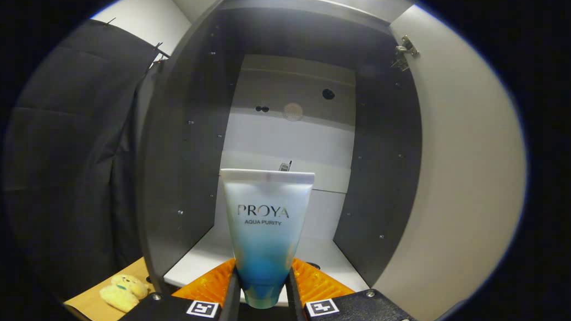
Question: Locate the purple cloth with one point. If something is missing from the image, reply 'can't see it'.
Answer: can't see it

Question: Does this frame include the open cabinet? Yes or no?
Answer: Yes.

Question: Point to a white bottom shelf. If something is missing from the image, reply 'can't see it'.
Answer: <196, 261>

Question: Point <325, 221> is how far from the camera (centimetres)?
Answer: 44.7

